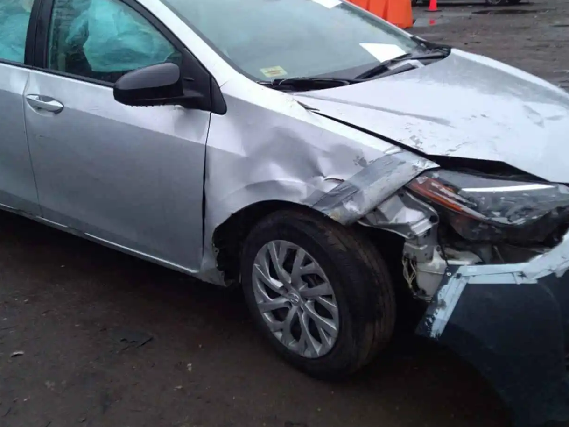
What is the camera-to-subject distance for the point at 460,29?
15.4 metres

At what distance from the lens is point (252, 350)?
10.8 ft

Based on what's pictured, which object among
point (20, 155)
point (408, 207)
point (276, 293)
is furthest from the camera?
point (20, 155)

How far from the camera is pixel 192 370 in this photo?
10.4 ft

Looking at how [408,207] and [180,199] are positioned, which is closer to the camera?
[408,207]

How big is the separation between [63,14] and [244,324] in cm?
193

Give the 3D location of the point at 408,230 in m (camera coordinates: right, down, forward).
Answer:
(0.45, 0.06, 2.53)

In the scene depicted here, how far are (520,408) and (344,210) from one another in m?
0.93

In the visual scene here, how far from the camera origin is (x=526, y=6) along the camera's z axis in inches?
803

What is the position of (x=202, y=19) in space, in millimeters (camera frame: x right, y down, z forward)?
(-399, -940, 3317)

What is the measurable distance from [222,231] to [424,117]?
1.02 meters

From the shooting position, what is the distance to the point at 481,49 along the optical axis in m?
12.1

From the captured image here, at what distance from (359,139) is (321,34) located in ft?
3.87

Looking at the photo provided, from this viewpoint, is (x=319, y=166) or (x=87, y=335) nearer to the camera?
(x=319, y=166)

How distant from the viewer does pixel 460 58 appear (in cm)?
383

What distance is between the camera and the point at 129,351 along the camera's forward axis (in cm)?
331

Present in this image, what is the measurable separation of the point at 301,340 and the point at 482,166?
3.45ft

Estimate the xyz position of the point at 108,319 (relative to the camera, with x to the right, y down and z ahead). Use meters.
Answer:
(-0.91, 0.55, 3.59)

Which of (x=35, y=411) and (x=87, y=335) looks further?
(x=87, y=335)

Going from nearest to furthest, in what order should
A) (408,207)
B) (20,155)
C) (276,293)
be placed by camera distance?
(408,207) < (276,293) < (20,155)

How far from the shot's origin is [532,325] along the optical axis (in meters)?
2.42

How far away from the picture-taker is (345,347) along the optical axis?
2.83 meters

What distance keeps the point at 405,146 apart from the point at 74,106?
1762 mm
